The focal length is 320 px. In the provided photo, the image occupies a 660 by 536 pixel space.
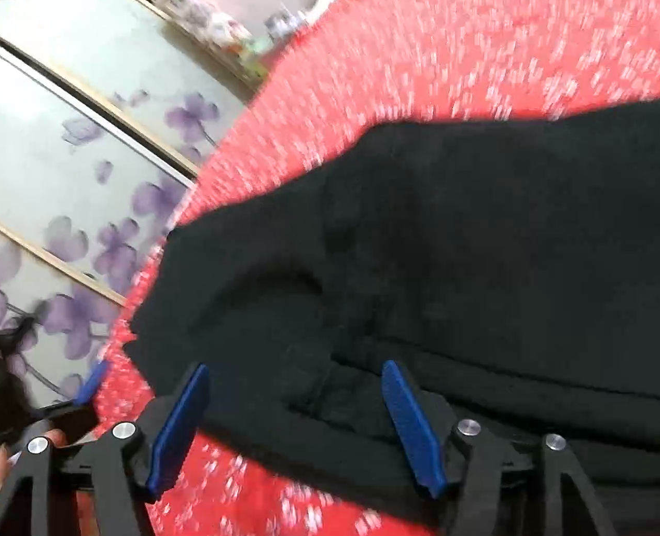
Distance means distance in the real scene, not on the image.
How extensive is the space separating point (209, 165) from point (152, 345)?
0.45 m

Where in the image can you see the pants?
(453, 268)

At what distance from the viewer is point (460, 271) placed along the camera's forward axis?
0.15 meters

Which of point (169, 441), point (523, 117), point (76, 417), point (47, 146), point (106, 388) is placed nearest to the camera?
point (169, 441)

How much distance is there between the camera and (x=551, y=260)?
0.13 meters

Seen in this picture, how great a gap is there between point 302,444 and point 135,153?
172.8 centimetres

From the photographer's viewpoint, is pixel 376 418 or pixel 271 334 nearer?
pixel 376 418

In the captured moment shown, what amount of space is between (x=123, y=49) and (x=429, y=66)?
1910 millimetres

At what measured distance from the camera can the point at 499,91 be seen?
0.725 feet

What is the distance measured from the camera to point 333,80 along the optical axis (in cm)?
47.2

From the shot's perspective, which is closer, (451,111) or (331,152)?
(451,111)

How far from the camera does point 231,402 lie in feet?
0.62

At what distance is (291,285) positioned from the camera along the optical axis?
231mm

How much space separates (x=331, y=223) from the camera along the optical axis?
0.23 metres

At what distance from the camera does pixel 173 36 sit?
1.48m

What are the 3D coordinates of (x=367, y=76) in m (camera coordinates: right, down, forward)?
(0.061, -0.279, 0.405)

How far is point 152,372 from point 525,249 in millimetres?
334

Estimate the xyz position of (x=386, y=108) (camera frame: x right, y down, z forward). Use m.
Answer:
(0.065, -0.175, 0.319)
